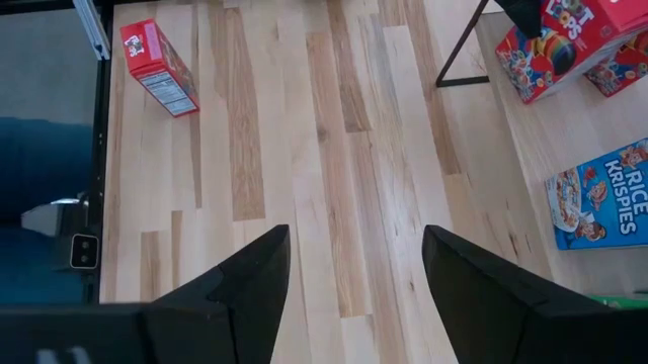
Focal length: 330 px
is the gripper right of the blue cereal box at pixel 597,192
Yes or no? no
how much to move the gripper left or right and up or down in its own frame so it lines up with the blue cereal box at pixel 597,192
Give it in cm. To line the gripper up with the blue cereal box at pixel 597,192 in its own frame, it should move 21.0 cm to the right and 4.4 cm down.
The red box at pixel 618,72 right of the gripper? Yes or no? yes
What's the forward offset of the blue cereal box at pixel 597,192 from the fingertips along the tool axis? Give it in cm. The blue cereal box at pixel 597,192 is 15.0 cm ahead.
